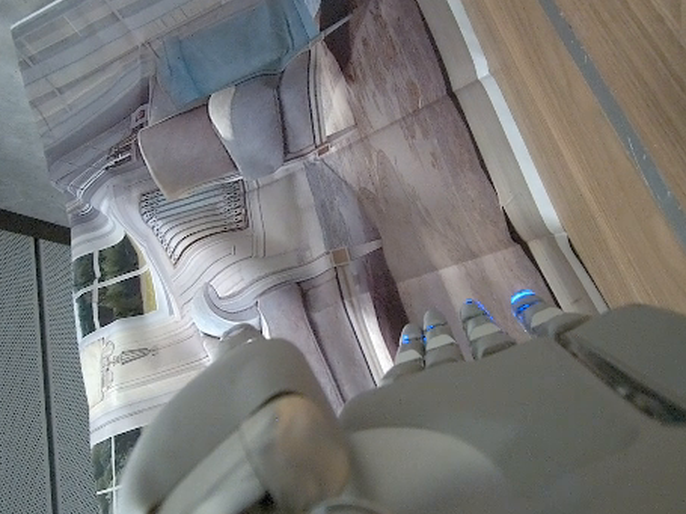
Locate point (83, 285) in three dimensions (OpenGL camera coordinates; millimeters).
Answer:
(-533, -56, -705)

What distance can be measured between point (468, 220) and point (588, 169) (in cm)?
14.8

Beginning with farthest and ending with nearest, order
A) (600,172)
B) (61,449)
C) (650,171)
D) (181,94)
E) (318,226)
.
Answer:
(61,449) > (181,94) > (318,226) > (600,172) > (650,171)

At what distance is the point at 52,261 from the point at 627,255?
1.75 m

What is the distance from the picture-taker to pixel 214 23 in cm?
76.5

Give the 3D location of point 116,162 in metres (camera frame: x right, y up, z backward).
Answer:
(-0.435, 0.166, -0.671)

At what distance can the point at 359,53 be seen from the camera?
1.770 ft

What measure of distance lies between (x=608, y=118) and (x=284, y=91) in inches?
17.69

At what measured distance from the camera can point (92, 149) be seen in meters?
0.74

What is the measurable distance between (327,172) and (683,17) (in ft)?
1.35

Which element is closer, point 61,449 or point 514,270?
point 514,270

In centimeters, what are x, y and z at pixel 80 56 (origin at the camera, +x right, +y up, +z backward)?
(-61.7, 43.2, -83.8)

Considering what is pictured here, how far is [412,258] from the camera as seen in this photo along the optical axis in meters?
0.43

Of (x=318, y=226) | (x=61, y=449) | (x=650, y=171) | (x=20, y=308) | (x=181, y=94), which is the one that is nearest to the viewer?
(x=650, y=171)

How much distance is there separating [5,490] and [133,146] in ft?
3.47

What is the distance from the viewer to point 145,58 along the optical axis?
80.5 centimetres

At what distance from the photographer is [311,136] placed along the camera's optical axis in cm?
54.8

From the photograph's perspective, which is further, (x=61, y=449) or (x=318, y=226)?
(x=61, y=449)

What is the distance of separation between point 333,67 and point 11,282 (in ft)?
4.53

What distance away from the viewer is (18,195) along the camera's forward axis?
1.26m

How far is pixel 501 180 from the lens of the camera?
0.45 m

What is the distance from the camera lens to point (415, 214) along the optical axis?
1.549ft

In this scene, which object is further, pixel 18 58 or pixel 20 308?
pixel 20 308
